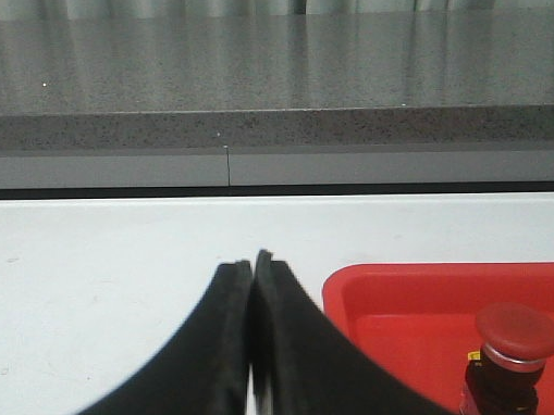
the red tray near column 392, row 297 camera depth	39 centimeters
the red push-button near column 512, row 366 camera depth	26 centimeters
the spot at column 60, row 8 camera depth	110 centimeters
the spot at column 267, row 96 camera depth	56 centimeters
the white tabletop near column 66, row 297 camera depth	42 centimeters
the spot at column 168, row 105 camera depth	54 centimeters
